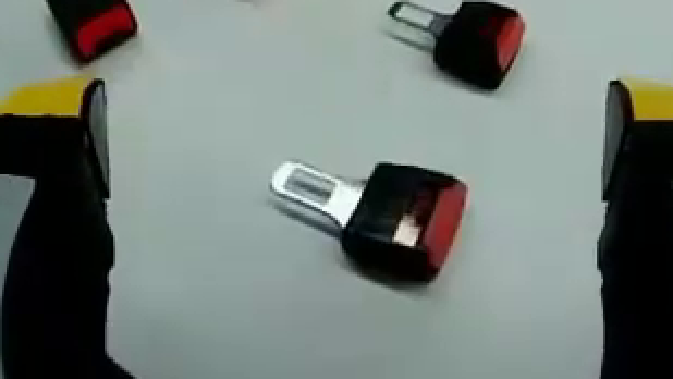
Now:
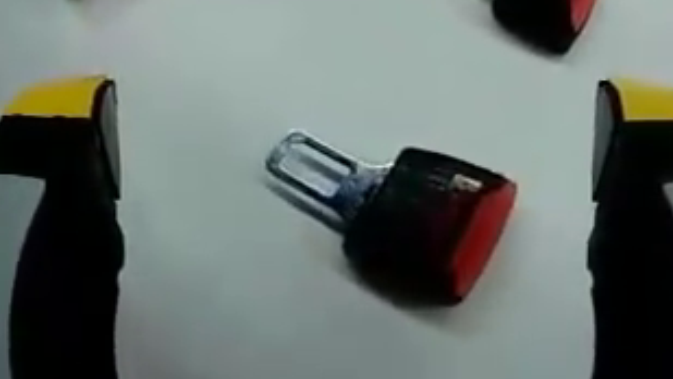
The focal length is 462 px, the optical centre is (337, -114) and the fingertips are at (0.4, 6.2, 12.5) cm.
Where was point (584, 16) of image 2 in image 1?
[509, 59]
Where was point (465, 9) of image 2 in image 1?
[410, 61]
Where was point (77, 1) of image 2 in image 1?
[82, 69]
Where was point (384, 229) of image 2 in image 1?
[366, 228]
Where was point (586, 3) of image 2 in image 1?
[511, 49]
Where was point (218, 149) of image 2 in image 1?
[228, 181]
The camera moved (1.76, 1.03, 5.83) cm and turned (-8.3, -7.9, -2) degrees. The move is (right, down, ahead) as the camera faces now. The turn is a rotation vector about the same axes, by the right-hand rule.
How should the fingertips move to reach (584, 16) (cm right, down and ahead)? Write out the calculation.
Match in image 1: (509, 59)
Lens distortion: too large to triangulate
Depth by eye ≈ 19.6 cm
Right of the camera ≈ 12.1 cm
Down from the camera ≈ 6.3 cm
Offset = (right, down, depth) − fingertips = (12.1, 6.3, 19.6) − (0.4, 6.2, 12.5) = (11.7, 0.1, 7.1) cm
Would closing now pinch that exact spot? no
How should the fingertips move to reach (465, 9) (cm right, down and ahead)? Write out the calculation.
Match in image 1: (410, 61)
Lens distortion: too large to triangulate
Depth by eye ≈ 23.0 cm
Right of the camera ≈ 6.7 cm
Down from the camera ≈ 6.5 cm
Offset = (right, down, depth) − fingertips = (6.7, 6.5, 23.0) − (0.4, 6.2, 12.5) = (6.3, 0.3, 10.5) cm
Would closing now pinch that exact spot? no
